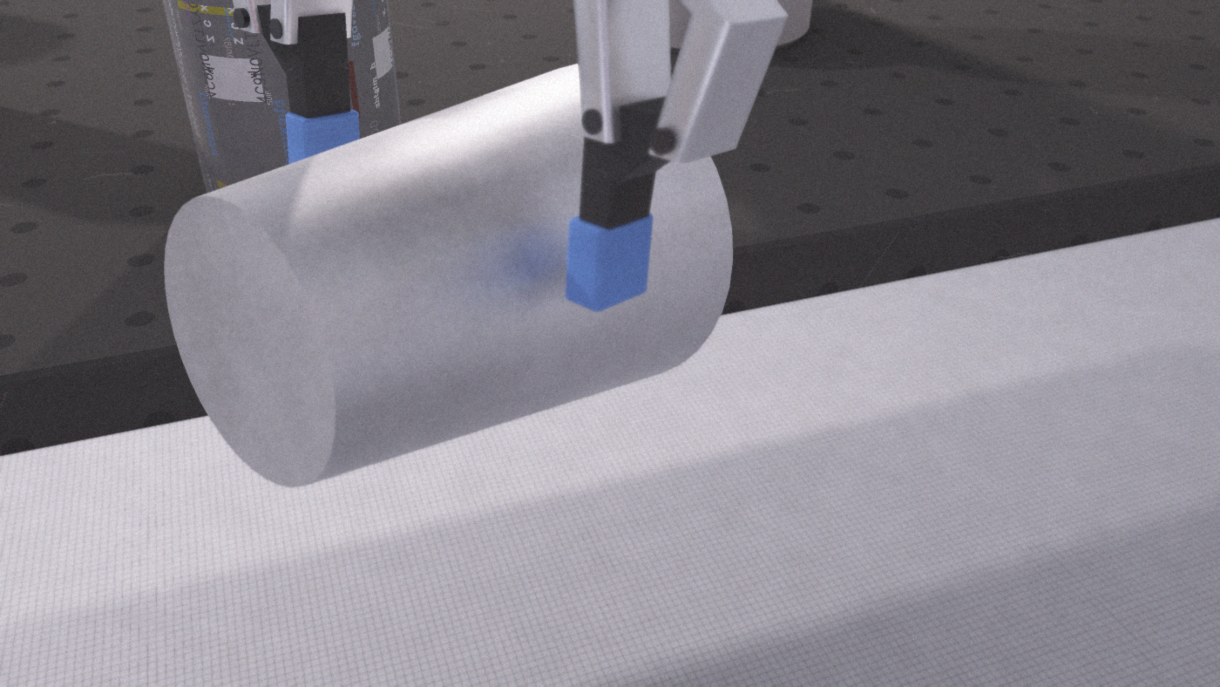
Input: does the camera sit more than 180 in from the spot at pixel (x=1040, y=284)
Output: no
Input: What's the distance to the cup at (x=426, y=286) from the camera position? Use inches. No need to be exact.
Output: 7
Input: Give me the range from the camera to the spot at pixel (x=281, y=119). Use inches. No need to be exact.
Output: 15
